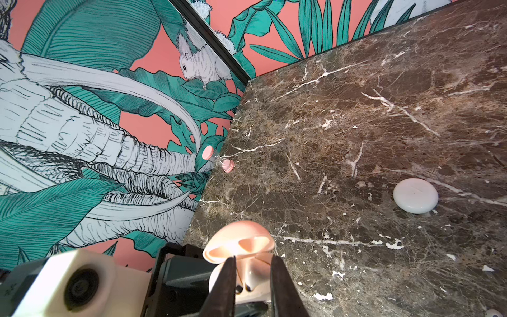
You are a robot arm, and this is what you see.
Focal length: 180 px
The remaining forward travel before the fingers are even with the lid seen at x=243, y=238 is 16 mm.
